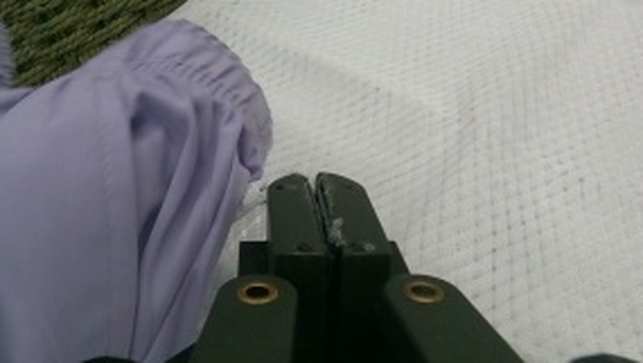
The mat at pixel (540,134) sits 8.7 inches from the camera.
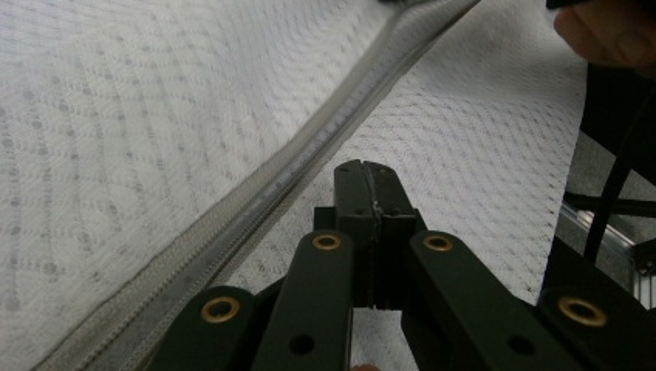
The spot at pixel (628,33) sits 5.9 inches from the camera.
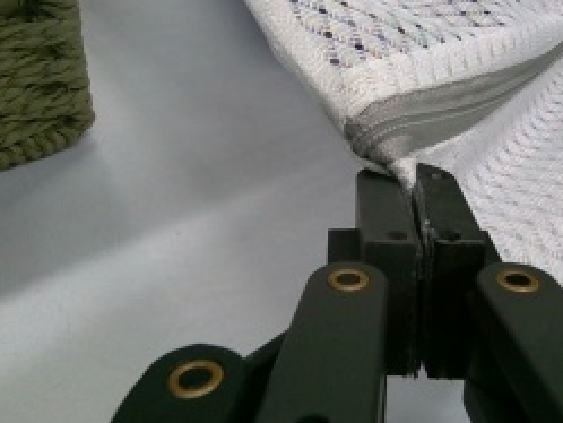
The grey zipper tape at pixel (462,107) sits 5.6 inches from the camera.
